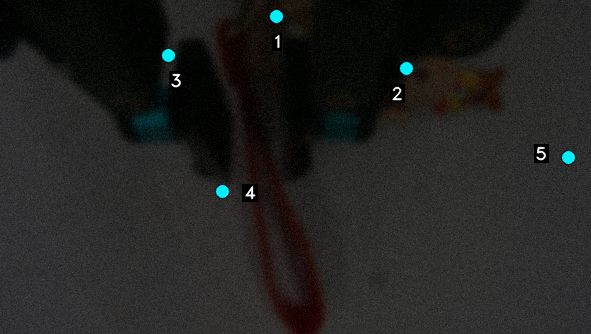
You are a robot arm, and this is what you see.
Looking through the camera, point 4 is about 0.12 m away.
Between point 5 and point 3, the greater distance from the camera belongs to point 5.
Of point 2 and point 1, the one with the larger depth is point 1.
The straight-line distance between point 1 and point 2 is 0.06 m.
